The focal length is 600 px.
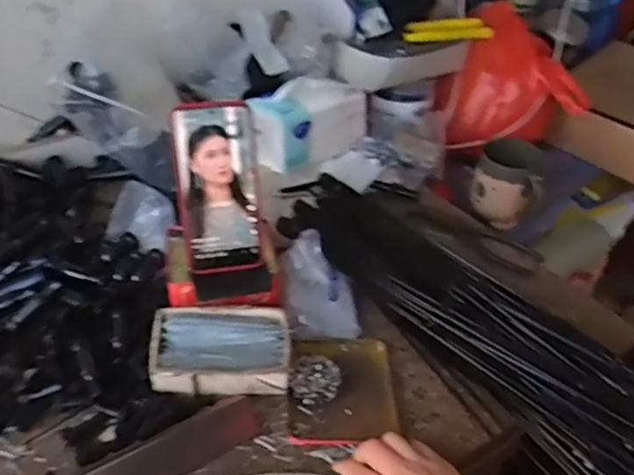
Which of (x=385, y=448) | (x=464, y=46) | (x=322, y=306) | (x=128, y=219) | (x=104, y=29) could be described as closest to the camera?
(x=385, y=448)

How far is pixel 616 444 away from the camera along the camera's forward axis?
527 mm

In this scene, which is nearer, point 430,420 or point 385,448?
point 385,448

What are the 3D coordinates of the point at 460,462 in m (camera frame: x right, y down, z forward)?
(0.130, 0.204, 0.540)

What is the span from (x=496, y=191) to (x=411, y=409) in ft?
1.346

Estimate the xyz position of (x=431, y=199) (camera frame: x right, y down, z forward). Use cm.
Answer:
(16.0, -5.3, 86.7)

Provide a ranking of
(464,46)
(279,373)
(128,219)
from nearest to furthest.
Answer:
1. (279,373)
2. (128,219)
3. (464,46)

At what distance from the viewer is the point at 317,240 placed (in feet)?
2.211

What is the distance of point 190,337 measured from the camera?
59.2 centimetres

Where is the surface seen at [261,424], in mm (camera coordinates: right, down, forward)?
(-52, 173, 547)

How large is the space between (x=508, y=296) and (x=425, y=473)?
25.5 cm

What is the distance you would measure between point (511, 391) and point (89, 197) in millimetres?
564

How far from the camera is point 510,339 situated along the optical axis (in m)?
0.607

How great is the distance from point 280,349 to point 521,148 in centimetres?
51.4

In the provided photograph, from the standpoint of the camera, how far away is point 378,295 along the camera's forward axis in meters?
0.670

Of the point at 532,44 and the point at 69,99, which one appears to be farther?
the point at 532,44

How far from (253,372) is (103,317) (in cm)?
16.6

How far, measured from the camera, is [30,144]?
2.721 ft

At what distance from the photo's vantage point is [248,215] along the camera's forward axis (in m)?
0.612

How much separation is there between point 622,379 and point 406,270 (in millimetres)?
256

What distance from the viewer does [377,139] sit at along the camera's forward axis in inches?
35.10

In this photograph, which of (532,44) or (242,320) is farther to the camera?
(532,44)

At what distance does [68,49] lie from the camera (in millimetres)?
788
